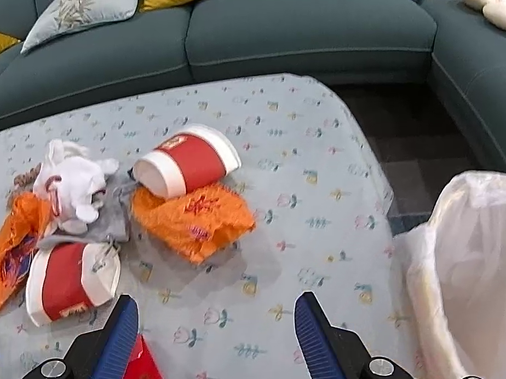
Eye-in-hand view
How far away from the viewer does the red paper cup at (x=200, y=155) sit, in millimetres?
Roughly 324 millimetres.
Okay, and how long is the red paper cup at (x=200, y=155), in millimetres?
About 96 millimetres, I think.
